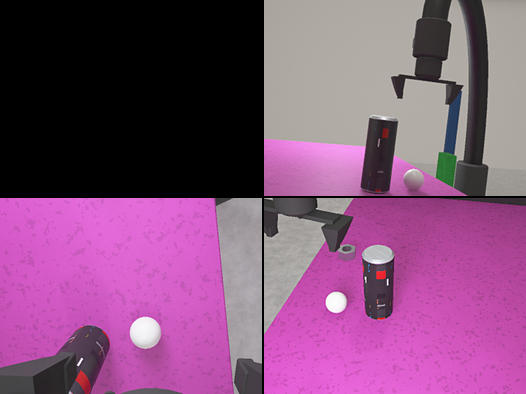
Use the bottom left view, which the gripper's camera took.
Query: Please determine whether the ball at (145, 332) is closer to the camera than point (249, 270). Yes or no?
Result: yes
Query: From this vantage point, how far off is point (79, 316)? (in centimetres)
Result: Somewhere near 32.6cm.
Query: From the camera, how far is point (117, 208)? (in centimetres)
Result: Somewhere near 28.3cm.
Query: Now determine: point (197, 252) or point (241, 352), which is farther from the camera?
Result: My answer is point (241, 352).
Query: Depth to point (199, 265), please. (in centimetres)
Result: About 28.9cm from the camera.
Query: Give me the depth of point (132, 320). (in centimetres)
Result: The camera is 31.9cm from point (132, 320).
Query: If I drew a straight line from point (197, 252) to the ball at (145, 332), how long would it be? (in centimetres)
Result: 11.8cm
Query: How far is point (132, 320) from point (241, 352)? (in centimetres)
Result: Somewhere around 100.0cm.
